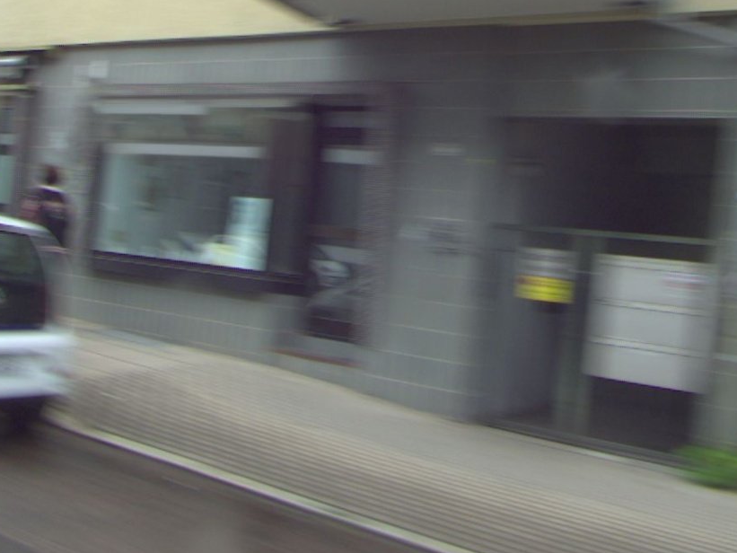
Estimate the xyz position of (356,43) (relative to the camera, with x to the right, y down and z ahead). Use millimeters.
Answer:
(-109, -2254, 8877)

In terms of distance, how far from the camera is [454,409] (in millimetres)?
8077

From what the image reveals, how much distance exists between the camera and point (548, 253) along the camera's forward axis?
9714mm

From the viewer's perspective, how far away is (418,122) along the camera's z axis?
8419 mm

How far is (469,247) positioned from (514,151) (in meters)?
1.29

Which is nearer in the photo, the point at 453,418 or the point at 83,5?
the point at 453,418

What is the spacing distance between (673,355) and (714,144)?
5541 mm

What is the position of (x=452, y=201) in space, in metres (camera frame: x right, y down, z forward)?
(0.79, -0.67, 8.20)

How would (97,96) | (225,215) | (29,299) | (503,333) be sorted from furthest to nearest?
(225,215), (97,96), (503,333), (29,299)

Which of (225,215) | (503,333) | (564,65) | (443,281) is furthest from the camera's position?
(225,215)

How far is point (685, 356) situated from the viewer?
7.30 m

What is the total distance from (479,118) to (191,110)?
3.53 meters

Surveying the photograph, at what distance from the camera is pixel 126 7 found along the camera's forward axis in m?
10.6

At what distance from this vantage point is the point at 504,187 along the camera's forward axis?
865 centimetres

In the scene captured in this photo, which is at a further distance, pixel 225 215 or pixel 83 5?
pixel 225 215

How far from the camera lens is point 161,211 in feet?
38.6

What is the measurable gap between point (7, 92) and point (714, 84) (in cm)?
868

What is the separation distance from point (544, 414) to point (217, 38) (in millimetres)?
5366

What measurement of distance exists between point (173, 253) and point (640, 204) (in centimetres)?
659

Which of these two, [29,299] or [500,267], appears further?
[500,267]

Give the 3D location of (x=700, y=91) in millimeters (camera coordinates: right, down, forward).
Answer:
(2706, -1453, 7099)

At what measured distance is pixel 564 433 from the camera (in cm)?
783

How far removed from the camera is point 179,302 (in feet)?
32.8
